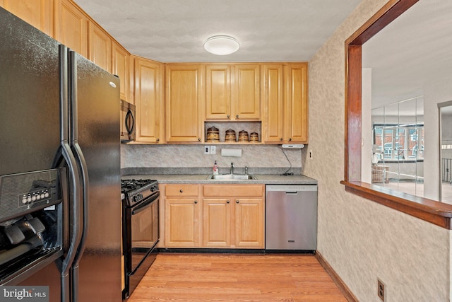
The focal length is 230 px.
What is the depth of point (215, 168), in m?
3.25
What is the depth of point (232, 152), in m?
3.27
